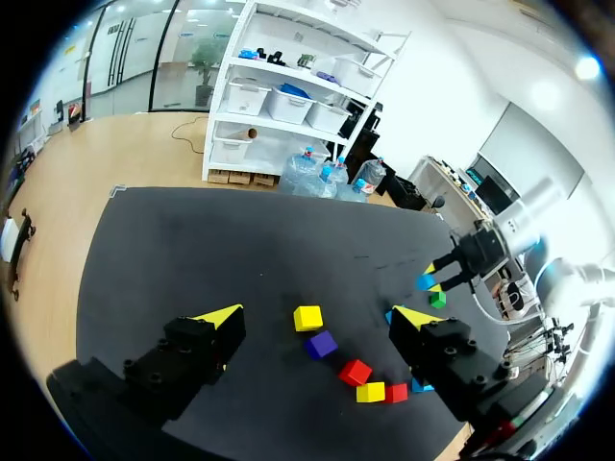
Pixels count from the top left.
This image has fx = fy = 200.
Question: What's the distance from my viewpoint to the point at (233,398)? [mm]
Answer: 170 mm

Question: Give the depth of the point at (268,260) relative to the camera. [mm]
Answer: 329 mm

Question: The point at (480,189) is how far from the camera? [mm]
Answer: 2188 mm

